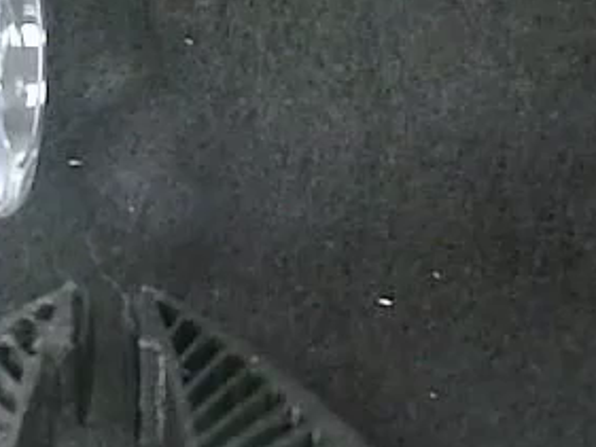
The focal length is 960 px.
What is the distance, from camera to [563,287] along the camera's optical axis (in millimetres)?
157

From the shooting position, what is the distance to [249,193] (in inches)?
6.01

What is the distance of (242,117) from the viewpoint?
152 mm

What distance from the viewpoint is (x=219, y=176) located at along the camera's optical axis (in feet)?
0.499

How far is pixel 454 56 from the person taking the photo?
0.505 feet

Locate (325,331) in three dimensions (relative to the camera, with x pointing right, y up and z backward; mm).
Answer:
(4, -17, -155)

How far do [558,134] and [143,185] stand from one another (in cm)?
6.5

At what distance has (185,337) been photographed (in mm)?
131

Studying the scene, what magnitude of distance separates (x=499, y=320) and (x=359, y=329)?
2.2cm

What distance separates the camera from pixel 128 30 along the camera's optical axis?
15.0cm

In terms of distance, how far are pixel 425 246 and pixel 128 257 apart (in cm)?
4.7

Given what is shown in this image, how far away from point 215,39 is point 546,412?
0.255 ft

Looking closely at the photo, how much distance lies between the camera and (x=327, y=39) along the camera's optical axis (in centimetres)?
15.2

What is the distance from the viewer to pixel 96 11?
0.149 metres

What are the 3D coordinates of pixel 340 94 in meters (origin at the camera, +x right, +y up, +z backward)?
(0.007, 0.020, -0.153)

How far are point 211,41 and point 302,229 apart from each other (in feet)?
0.109

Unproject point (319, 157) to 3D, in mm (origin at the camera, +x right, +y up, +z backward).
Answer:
(3, 10, -153)
